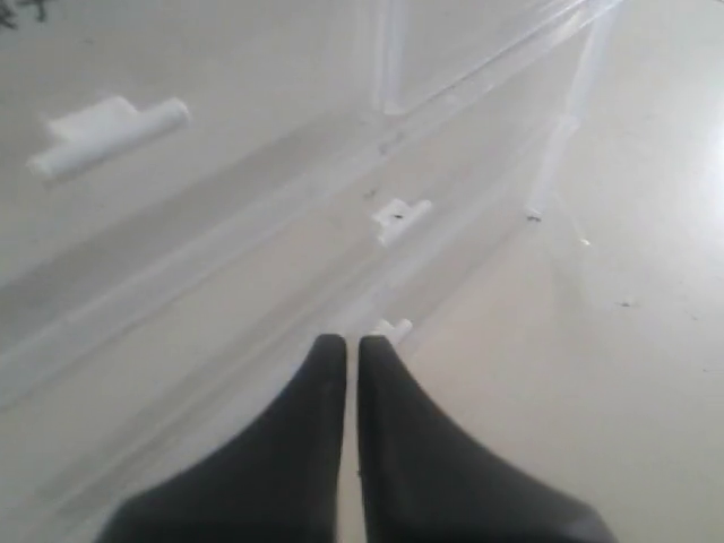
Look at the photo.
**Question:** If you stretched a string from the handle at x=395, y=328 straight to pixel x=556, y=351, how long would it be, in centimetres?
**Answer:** ~8.1 centimetres

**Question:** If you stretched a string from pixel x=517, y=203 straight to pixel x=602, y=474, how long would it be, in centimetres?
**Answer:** ~17.5 centimetres

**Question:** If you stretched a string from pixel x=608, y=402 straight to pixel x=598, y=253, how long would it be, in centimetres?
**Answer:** ~9.8 centimetres

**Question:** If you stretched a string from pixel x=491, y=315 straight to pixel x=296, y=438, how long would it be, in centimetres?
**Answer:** ~23.7 centimetres

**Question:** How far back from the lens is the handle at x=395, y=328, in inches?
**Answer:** ~11.2 inches

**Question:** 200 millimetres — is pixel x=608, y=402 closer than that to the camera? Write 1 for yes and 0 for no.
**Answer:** 0

